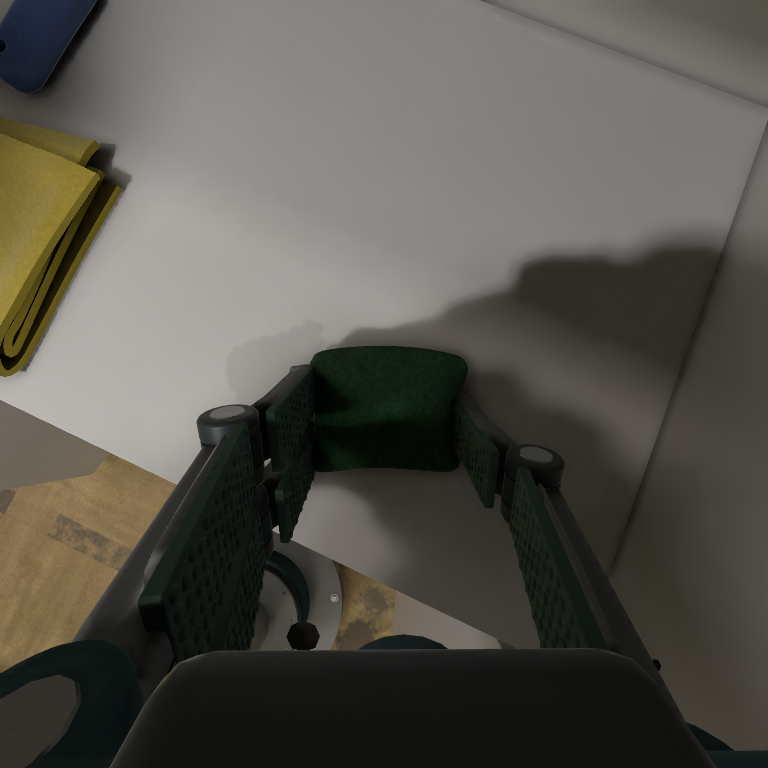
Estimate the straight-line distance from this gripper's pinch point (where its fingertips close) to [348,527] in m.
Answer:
0.071

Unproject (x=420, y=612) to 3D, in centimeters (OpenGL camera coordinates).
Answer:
(6.8, -42.5, -61.7)

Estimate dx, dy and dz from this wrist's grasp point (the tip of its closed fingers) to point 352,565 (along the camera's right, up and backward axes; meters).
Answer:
(-0.019, -0.084, -0.024)

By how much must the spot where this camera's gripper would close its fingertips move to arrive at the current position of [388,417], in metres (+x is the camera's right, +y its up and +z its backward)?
(0.002, 0.007, -0.002)

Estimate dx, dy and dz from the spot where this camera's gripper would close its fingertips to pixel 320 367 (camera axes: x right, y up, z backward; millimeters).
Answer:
(-35, 34, -8)

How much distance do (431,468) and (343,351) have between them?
0.078 meters

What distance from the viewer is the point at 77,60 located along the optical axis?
24.0cm

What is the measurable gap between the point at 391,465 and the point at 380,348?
2.46 inches

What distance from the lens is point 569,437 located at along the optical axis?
207 millimetres

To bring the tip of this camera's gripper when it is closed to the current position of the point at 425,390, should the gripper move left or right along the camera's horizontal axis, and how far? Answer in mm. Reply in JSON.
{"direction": "right", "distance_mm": 22}

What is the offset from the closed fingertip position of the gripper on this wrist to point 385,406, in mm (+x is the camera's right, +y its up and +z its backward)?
(1, 13, -2)

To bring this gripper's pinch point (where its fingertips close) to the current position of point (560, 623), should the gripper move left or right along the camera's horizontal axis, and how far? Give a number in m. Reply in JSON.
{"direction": "right", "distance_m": 0.038}

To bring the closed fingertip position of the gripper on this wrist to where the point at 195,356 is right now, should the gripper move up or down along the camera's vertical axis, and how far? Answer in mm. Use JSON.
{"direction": "up", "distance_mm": 42}

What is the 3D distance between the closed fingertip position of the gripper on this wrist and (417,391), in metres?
0.028

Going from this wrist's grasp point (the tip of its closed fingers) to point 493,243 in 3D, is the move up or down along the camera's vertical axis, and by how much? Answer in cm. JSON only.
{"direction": "up", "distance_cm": 11.9}

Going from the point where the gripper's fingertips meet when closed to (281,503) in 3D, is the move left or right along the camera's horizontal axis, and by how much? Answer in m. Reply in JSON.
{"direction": "left", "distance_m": 0.041}

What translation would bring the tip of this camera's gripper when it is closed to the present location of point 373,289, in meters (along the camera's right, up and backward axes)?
(-0.007, 0.087, -0.045)

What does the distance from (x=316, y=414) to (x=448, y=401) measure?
7.2 centimetres

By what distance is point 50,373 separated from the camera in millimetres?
213

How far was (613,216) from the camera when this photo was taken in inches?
8.82
